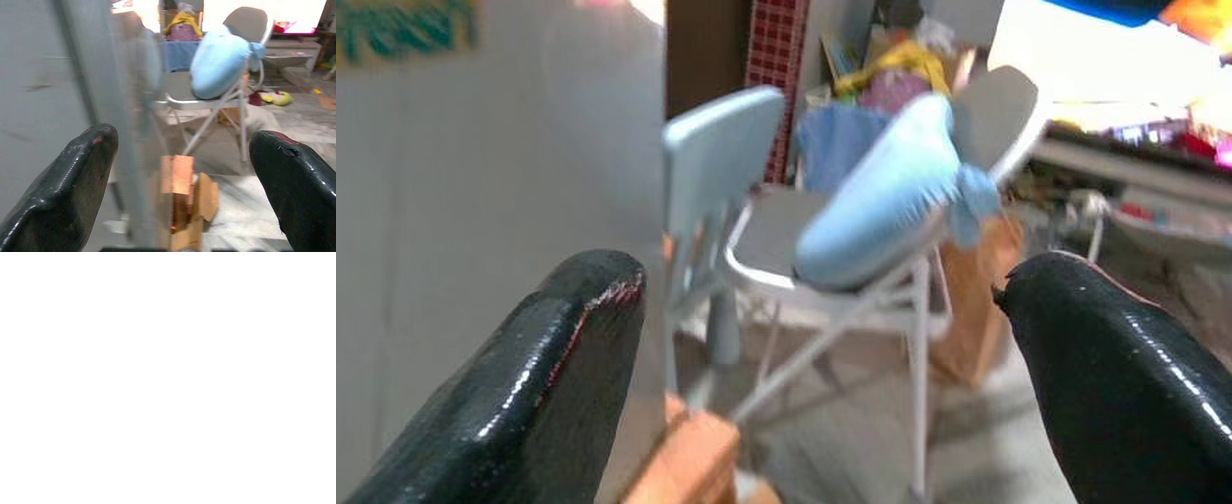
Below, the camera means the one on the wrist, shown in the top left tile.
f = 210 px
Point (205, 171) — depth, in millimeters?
1104 mm
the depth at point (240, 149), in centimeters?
123.7 cm
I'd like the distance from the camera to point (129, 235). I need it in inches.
13.3 in
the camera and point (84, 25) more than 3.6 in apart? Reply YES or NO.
YES
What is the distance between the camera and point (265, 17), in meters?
0.854 m
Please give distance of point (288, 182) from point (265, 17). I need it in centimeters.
96.9 cm
